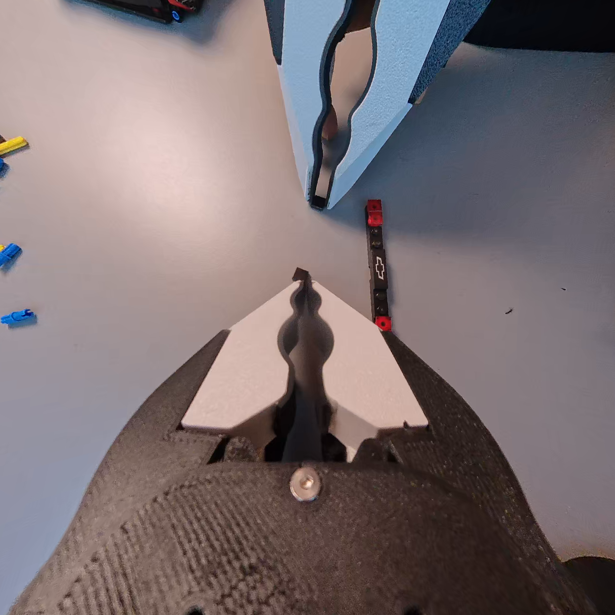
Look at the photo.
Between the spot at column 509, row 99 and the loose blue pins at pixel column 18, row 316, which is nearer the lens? The loose blue pins at pixel column 18, row 316.
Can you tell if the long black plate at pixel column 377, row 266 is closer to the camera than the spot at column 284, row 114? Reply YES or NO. YES.
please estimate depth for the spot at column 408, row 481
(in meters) 0.05 meters.
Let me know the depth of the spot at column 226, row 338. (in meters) 0.09 meters.
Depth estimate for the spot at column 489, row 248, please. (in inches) 6 inches.
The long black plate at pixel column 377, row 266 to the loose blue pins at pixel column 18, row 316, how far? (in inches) 8 inches.
